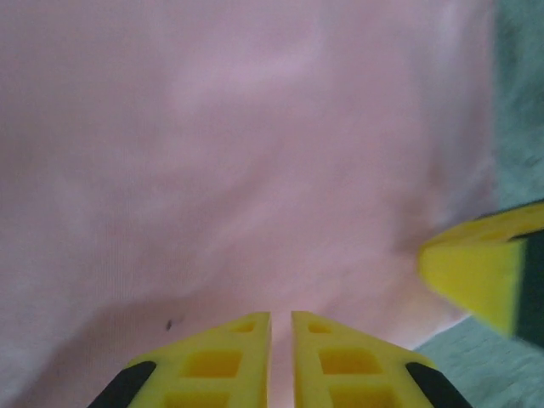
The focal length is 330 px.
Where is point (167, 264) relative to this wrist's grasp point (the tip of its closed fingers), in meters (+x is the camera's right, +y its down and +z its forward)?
(-0.035, -0.016, 0.012)

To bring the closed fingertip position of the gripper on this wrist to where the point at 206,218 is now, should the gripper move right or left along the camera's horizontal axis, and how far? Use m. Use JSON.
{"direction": "left", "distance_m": 0.024}

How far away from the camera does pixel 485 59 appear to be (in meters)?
0.206

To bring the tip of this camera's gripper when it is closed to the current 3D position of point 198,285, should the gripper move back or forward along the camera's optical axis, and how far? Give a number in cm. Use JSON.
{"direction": "forward", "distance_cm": 1.8}

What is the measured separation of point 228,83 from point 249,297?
0.077 metres

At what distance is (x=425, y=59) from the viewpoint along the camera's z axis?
0.568 feet

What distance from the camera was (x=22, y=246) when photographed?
0.279 ft

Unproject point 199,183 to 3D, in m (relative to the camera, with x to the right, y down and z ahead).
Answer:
(-0.025, -0.007, 0.108)

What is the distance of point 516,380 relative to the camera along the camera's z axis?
257mm

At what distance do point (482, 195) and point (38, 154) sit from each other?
0.232 m

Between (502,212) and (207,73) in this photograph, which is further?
(502,212)

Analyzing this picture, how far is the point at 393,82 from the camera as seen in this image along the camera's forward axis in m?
0.159

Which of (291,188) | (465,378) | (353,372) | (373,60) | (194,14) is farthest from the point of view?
(465,378)

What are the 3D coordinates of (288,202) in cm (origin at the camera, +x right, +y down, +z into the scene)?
(0.5, -0.1, 12.8)

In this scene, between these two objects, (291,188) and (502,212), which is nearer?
(291,188)

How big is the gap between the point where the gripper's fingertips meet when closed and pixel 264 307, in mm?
36

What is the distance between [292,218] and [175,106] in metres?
0.058

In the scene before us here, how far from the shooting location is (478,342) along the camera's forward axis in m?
0.223

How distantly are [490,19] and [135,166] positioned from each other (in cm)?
23.1

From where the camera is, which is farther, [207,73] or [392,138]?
[392,138]

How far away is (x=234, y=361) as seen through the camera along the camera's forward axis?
71mm

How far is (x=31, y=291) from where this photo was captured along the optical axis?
0.087 metres

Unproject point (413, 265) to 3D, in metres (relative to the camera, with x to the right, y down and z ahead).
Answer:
(0.072, 0.032, 0.174)

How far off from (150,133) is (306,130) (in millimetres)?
59

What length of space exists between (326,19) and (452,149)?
0.351 ft

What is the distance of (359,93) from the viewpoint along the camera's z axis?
0.146 meters

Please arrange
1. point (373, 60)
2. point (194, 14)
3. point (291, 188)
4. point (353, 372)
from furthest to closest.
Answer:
point (373, 60) > point (291, 188) > point (194, 14) > point (353, 372)
